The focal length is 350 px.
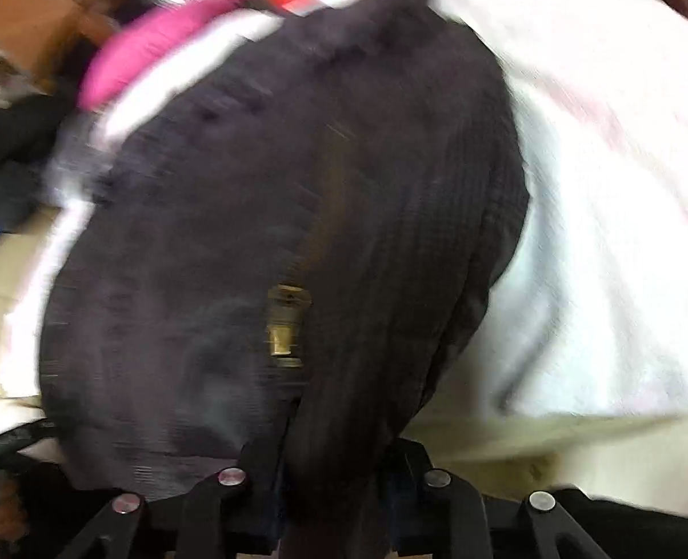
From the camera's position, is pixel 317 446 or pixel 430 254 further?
pixel 430 254

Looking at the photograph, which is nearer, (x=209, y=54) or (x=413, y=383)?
(x=413, y=383)

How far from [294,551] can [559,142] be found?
0.666 feet

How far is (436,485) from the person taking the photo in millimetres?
64

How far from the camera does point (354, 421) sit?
0.282 ft

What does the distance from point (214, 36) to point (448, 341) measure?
79.3cm

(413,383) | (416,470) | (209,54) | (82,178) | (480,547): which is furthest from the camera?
(82,178)

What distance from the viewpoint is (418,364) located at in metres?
0.10

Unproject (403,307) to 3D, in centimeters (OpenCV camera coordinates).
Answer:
(1.8, 0.8, 10.2)

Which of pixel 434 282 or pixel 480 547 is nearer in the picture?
pixel 480 547

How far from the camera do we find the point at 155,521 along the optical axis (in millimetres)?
53

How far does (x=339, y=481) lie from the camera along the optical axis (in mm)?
81

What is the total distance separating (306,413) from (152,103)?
0.81m

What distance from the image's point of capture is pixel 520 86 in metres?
0.17

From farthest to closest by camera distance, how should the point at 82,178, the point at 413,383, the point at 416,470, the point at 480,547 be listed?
1. the point at 82,178
2. the point at 413,383
3. the point at 416,470
4. the point at 480,547

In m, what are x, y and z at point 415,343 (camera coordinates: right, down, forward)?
(0.021, 0.018, 0.099)

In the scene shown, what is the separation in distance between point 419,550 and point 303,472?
37mm

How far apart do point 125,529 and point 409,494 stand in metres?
0.06

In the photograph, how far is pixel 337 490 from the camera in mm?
80

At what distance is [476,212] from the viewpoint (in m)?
0.12

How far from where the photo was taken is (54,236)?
0.56m

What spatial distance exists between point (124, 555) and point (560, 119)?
23.3cm

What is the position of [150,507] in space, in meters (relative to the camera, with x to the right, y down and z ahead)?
(-0.043, 0.050, 0.057)
